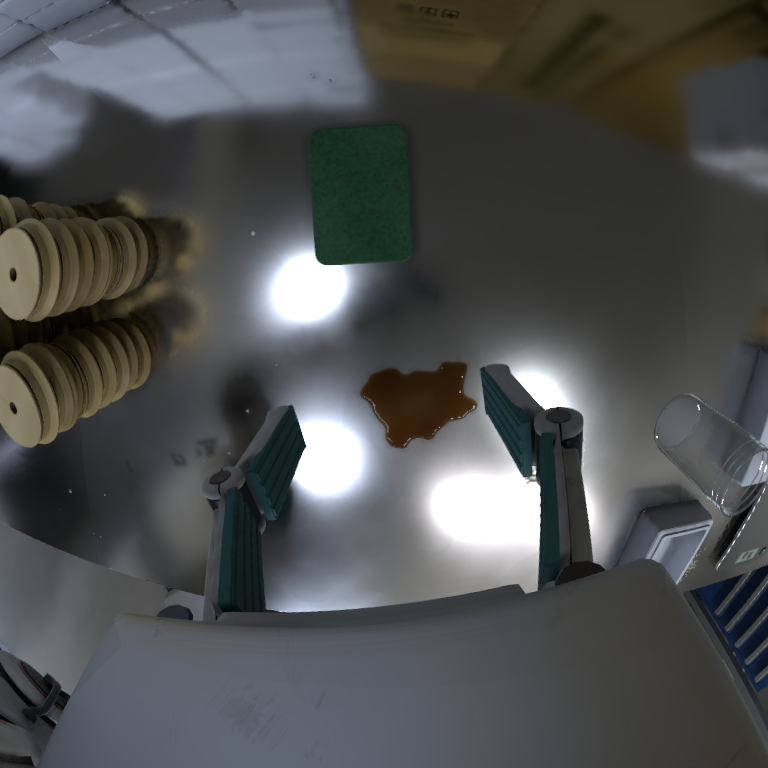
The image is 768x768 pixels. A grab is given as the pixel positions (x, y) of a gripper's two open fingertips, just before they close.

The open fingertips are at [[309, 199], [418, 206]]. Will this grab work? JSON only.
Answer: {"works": true}

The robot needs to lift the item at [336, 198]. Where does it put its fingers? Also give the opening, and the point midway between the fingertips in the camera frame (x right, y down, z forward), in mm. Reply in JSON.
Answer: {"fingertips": [[303, 202], [424, 194]], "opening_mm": 86, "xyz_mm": [-15, -132, 252]}

